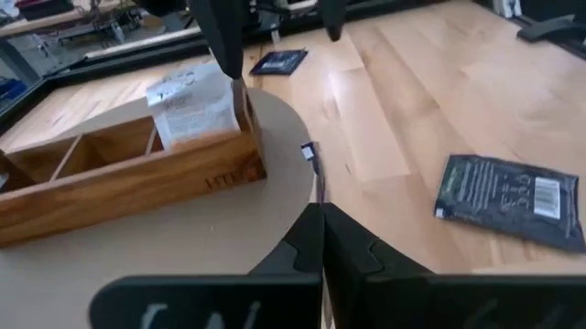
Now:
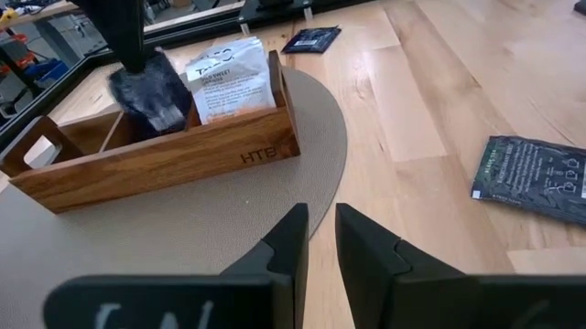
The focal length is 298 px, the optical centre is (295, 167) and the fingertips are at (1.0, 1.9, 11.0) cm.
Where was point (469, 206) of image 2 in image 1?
[433, 225]
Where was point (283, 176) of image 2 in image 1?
[250, 201]
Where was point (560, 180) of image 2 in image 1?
[515, 196]
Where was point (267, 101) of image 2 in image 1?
[231, 125]
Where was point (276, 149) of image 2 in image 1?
[241, 173]
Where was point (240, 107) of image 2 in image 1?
[203, 131]
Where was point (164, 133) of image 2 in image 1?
[123, 159]
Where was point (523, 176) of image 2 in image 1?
[481, 194]
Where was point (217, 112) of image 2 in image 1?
[180, 137]
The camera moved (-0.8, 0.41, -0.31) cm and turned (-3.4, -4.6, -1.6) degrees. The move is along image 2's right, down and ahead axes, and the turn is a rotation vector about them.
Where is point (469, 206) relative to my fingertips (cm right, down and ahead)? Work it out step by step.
In image 1: (433, 225)
Lens distortion: small
Corrected for the turn = (433, 225) rotated by (3.4, 4.6, 1.6) degrees = (460, 213)
Parallax in x = 460 - 469 = -9 px, too small to triangulate
Estimated depth ≈ 18.7 cm
Right of the camera = (x - centre x) · depth / focal length = (469 - 295) · 18.7 / 298 = 10.9 cm
Down from the camera = (y - centre y) · depth / focal length = (206 - 167) · 18.7 / 298 = 2.4 cm
Offset = (right, down, depth) - fingertips = (10.9, 2.4, 18.7) - (1.0, 1.9, 11.0) = (9.9, 0.5, 7.7) cm
If I closed now, would that point be between the fingertips? no
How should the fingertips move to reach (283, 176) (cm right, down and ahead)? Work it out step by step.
In image 1: (250, 201)
Lens distortion: small
Corrected for the turn = (250, 201) rotated by (3.4, 4.6, 1.6) degrees = (274, 182)
Parallax in x = 274 - 283 = -9 px, too small to triangulate
Estimated depth ≈ 24.3 cm
Right of the camera = (x - centre x) · depth / focal length = (283 - 295) · 24.3 / 298 = -1.0 cm
Down from the camera = (y - centre y) · depth / focal length = (176 - 167) · 24.3 / 298 = 0.7 cm
Offset = (right, down, depth) - fingertips = (-1.0, 0.7, 24.3) - (1.0, 1.9, 11.0) = (-2.0, -1.2, 13.3) cm
If I closed now, would that point be between the fingertips? no
